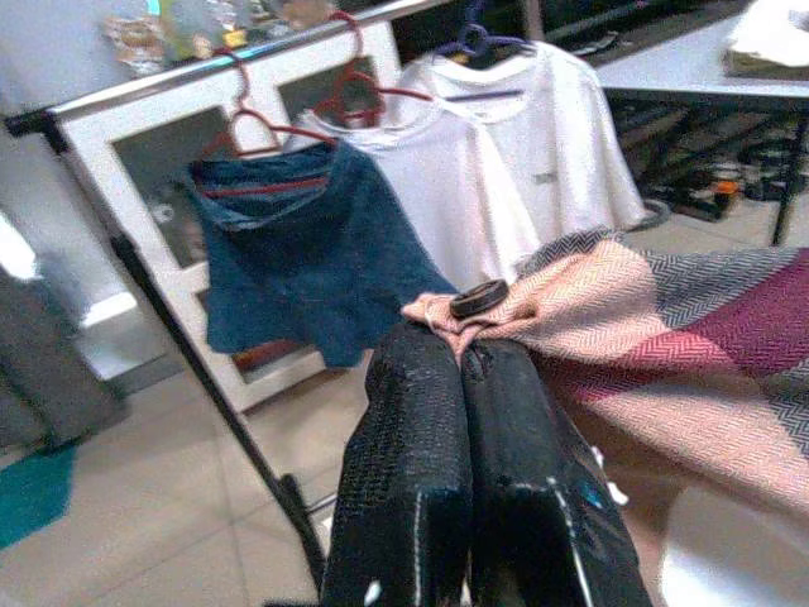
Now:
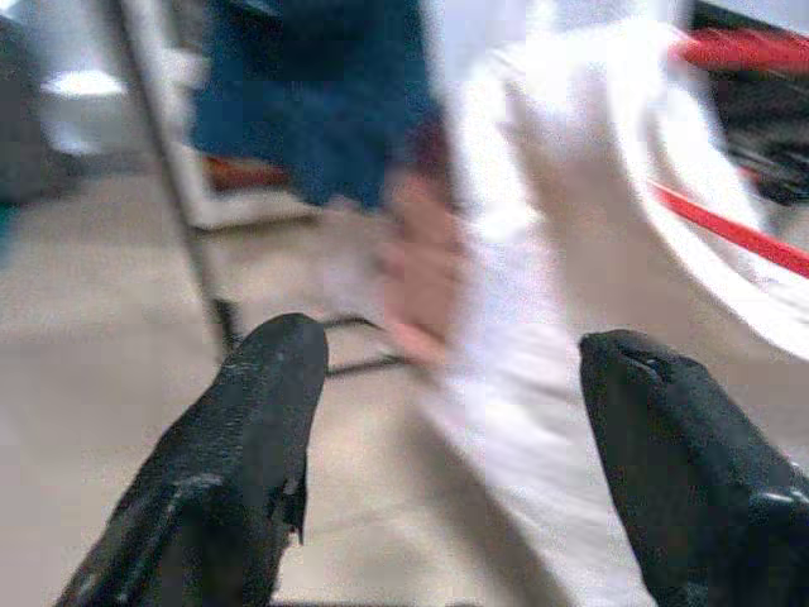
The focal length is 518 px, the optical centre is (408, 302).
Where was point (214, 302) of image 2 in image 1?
[277, 479]
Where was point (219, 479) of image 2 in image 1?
on the gripper
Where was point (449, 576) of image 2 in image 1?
out of view
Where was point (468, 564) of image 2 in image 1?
out of view
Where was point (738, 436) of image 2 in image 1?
on the gripper
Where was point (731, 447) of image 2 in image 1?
on the gripper
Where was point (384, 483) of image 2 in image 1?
out of view
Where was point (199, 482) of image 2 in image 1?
on the gripper
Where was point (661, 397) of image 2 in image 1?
on the gripper
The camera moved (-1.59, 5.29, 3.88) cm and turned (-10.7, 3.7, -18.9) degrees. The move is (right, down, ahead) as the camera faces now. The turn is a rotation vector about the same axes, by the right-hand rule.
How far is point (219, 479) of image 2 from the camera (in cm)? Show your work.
Same point in image 1: it moves with the camera, so can't triangulate
Depth by eye: about 5.8 cm
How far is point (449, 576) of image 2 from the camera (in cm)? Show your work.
Same point in image 1: out of view, so can't triangulate
Depth by eye: about 81.1 cm
